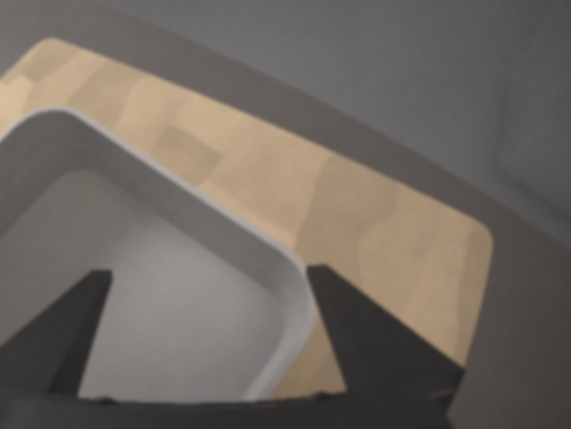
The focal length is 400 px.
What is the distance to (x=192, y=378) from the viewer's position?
0.668 ft

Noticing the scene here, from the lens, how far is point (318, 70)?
1.18 m

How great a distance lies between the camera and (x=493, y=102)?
4.122 ft

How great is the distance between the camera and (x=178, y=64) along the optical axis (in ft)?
0.99

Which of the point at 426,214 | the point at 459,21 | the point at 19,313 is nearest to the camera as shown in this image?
the point at 19,313

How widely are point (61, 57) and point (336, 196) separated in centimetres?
26.2

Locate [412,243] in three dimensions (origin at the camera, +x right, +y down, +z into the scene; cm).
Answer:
(8.7, 2.1, 26.2)

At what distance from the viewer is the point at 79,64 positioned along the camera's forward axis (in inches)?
11.32

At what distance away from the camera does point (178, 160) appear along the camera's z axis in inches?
10.33

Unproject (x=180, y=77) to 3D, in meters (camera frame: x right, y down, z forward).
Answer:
(-0.082, -0.109, 0.295)

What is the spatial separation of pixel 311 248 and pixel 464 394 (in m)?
0.14

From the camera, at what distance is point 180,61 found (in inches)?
11.90

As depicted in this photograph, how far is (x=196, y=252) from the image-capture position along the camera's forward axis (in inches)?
9.23

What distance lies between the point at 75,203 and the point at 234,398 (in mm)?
159

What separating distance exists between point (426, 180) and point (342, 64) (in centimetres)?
103.7

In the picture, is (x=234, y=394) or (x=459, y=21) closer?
(x=234, y=394)
